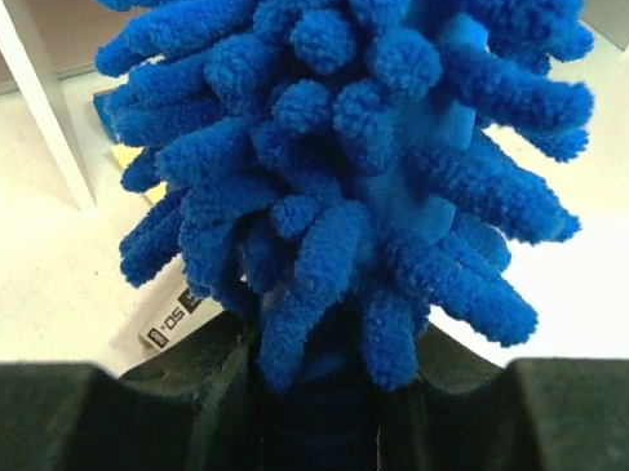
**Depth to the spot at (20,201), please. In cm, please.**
37.0 centimetres

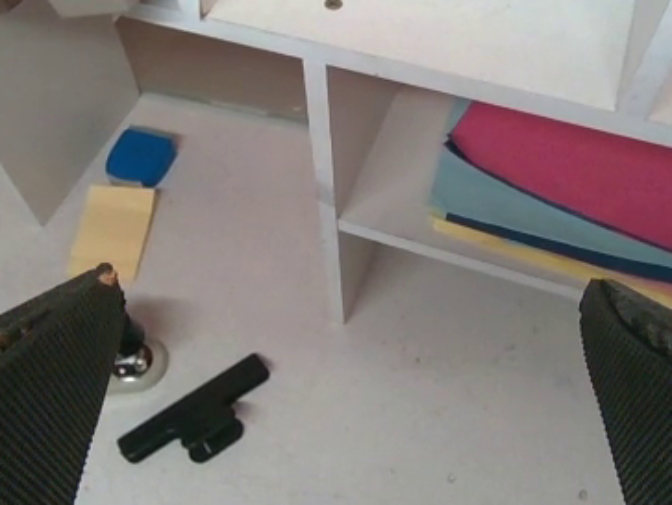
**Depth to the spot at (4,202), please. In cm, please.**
57.5 centimetres

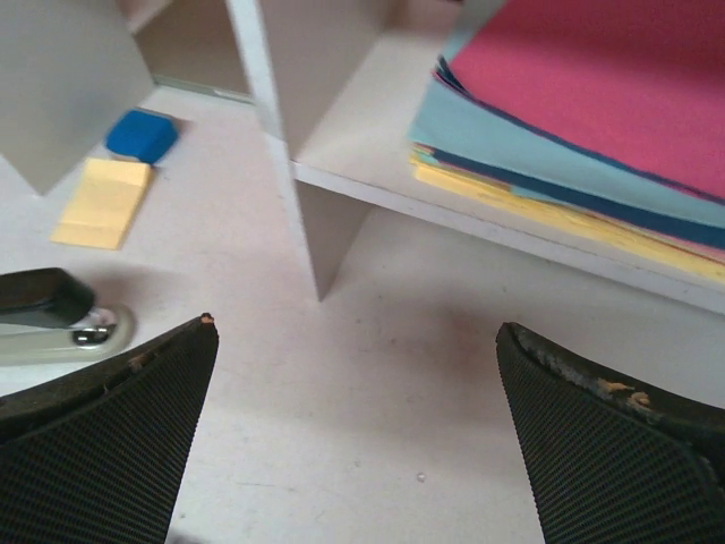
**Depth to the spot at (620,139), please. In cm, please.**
17.7 centimetres

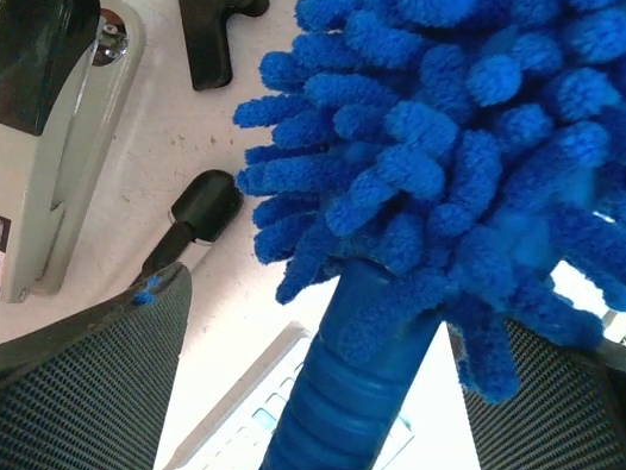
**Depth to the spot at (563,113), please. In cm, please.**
7.5 centimetres

